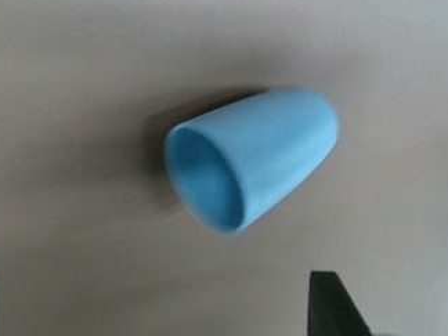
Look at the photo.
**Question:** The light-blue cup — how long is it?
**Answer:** The actual length of the light-blue cup is close to 12.5 centimeters.

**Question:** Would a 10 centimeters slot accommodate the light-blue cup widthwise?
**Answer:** Yes

